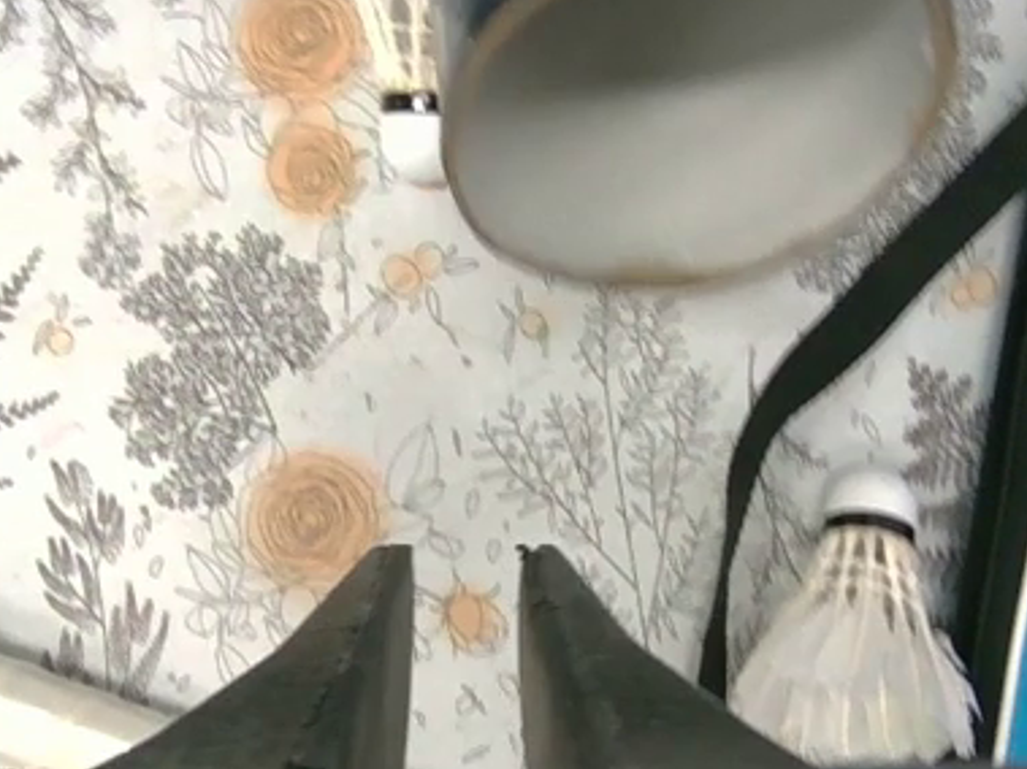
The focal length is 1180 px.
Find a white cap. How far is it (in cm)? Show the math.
Location: (868, 491)
Endpoints: (828, 489), (914, 500)
Span in the image = √((914 − 828)² + (500 − 489)²) = 87 px
Physical span ≈ 2.4 cm
Distance = focal length × physical span ÷ span in the image = 1180 × 2.4 ÷ 87 = 32.6 cm
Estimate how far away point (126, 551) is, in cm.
33.8
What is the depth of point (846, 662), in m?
0.301
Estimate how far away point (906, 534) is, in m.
0.338
